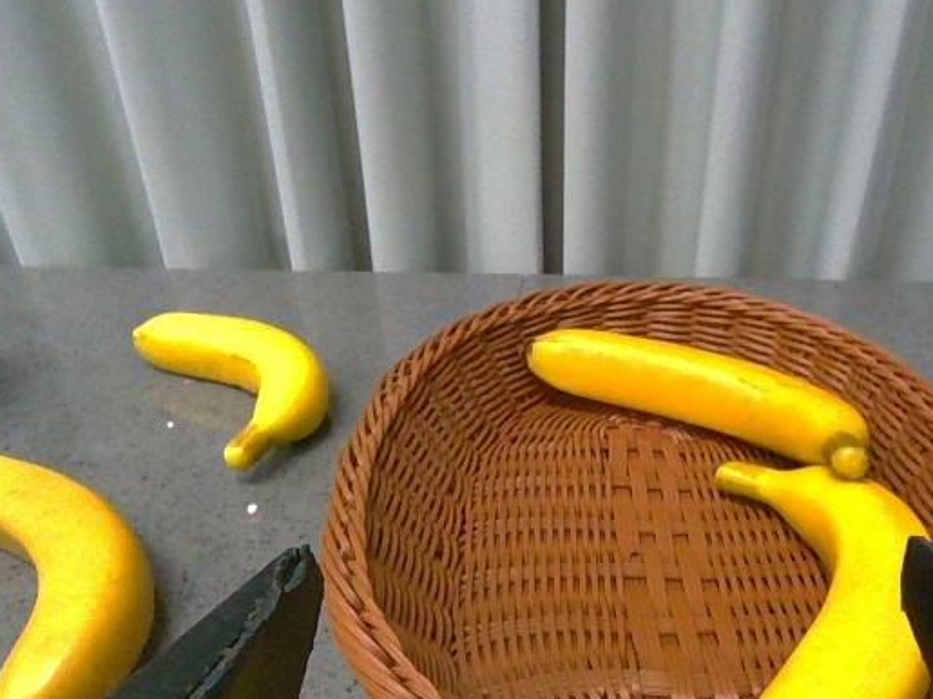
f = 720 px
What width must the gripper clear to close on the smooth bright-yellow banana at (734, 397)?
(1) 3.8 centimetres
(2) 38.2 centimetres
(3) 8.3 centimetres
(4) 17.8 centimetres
1
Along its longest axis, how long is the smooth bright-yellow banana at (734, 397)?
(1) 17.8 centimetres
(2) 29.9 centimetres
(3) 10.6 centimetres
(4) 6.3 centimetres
1
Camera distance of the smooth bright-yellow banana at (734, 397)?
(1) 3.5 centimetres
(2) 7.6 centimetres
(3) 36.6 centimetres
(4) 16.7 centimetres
3
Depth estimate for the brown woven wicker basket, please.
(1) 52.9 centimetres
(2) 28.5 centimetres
2
